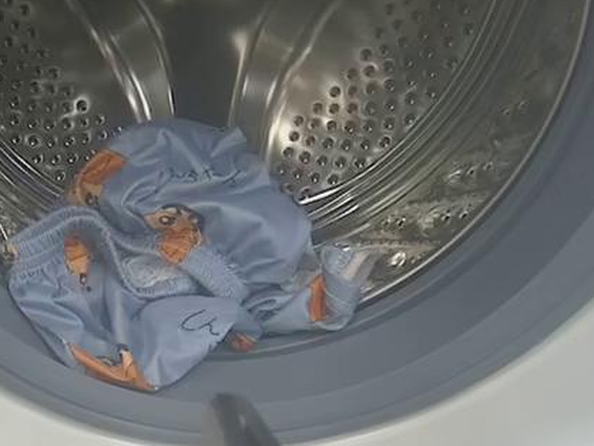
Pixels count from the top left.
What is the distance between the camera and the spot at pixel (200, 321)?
33 cm
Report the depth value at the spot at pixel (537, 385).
32 cm
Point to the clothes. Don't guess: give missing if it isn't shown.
(167, 254)
